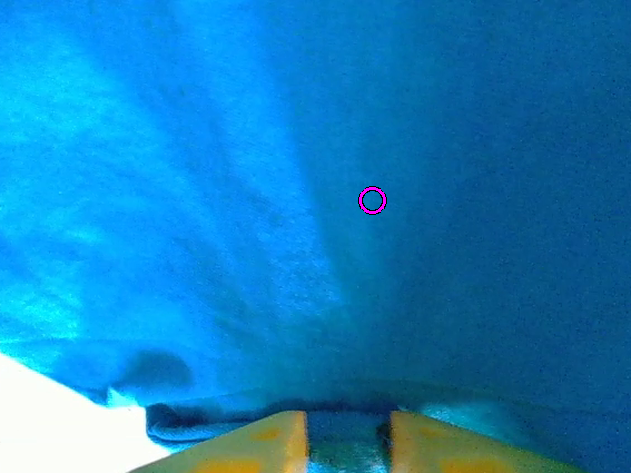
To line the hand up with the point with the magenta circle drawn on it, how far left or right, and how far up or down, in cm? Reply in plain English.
To point right at the point with the magenta circle drawn on it, I need to shift 0.4 cm to the right and 4.8 cm up.
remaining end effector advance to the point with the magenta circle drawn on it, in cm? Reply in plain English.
The along-axis distance from the fingertips to the point with the magenta circle drawn on it works out to 1.1 cm.
